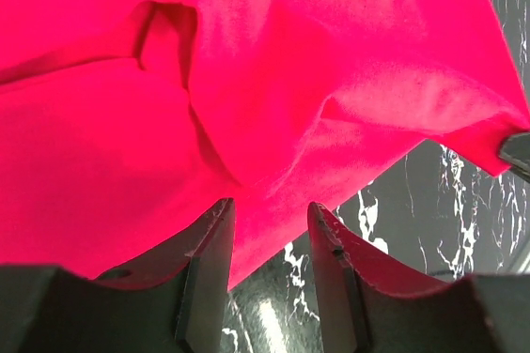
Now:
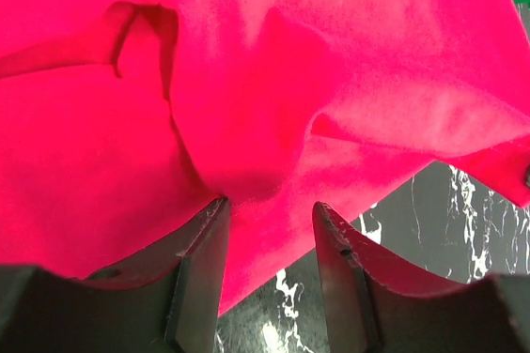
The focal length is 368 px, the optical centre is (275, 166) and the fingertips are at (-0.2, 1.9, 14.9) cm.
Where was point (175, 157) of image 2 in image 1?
[193, 142]
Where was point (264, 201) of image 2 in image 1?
[273, 181]
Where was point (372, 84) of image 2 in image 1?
[373, 69]
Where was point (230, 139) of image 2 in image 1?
[242, 123]
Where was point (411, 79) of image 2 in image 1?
[404, 64]
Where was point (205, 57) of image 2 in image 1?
[220, 50]
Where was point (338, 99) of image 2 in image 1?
[345, 84]
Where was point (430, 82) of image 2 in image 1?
[421, 67]
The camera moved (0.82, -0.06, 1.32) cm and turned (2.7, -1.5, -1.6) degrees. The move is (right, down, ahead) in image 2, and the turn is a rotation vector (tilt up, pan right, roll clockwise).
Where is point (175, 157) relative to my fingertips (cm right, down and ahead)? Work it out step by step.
In image 1: (193, 142)
Lens distortion: small
Without the rotation = (193, 142) rotated by (-2.7, 1.5, 1.6) degrees = (204, 157)
Shift in x = 204 - 175 = 29 px
Pixels from centre = 204 - 275 = -71 px
Depth = (focal length · move right - pixels from centre · move ahead) / shift = (368 · 0.82 - (-71) · 1.32) / 29 = (301.76 - (-93.72)) / 29 = 395.48 / 29 = 13.6 cm
Right of the camera = (x - centre x) · depth / focal length = (175 - 275) · 13.6 / 368 = -3.7 cm
Down from the camera = (y - centre y) · depth / focal length = (157 - 166) · 13.6 / 368 = -0.3 cm
Offset = (right, down, depth) - fingertips = (-3.7, -0.3, 13.6) - (-0.2, 1.9, 14.9) = (-3.5, -2.2, -1.3) cm
Would the fingertips close on that exact spot? no
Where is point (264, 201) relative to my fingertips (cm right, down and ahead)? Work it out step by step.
In image 1: (273, 181)
Lens distortion: small
Without the rotation = (273, 181) rotated by (-2.7, 1.5, 1.6) degrees = (282, 198)
Shift in x = 282 - 264 = 18 px
Pixels from centre = 282 - 275 = 7 px
Depth = (focal length · move right - pixels from centre · move ahead) / shift = (368 · 0.82 - 7 · 1.32) / 18 = (301.76 - 9.24) / 18 = 292.52 / 18 = 16.3 cm
Right of the camera = (x - centre x) · depth / focal length = (264 - 275) · 16.3 / 368 = -0.5 cm
Down from the camera = (y - centre y) · depth / focal length = (201 - 166) · 16.3 / 368 = 1.6 cm
Offset = (right, down, depth) - fingertips = (-0.5, 1.6, 16.3) - (-0.2, 1.9, 14.9) = (-0.3, -0.3, 1.4) cm
Would the fingertips close on that exact spot? maybe
